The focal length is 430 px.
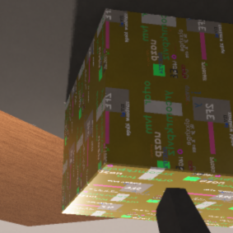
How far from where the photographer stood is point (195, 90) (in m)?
0.238

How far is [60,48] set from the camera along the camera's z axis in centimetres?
27.9

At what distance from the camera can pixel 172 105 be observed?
0.756ft

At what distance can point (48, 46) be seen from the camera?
0.908 ft

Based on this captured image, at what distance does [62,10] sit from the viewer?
24.5 cm

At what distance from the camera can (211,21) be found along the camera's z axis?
26.1 centimetres

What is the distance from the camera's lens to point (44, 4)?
239mm

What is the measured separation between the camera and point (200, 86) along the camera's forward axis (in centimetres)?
24.0
